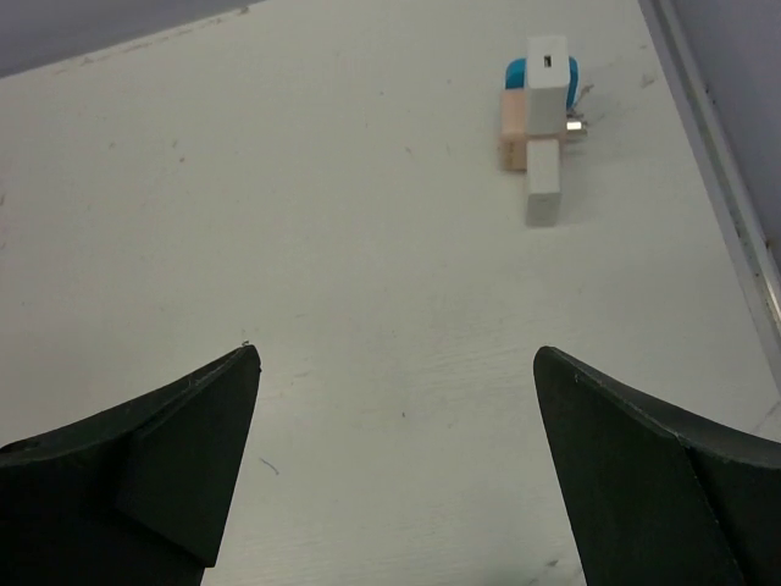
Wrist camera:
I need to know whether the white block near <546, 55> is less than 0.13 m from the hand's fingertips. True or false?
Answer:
False.
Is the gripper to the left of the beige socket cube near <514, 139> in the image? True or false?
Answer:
True.
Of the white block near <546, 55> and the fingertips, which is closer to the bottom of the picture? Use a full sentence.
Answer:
The fingertips are nearer the bottom of the picture than the white block near <546, 55>.
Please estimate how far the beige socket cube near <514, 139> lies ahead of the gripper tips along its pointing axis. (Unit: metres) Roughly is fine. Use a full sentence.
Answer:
Projected onto the approach axis, the distance from the fingertips to the beige socket cube near <514, 139> comes to 0.30 m.
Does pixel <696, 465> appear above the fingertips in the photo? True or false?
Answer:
False.
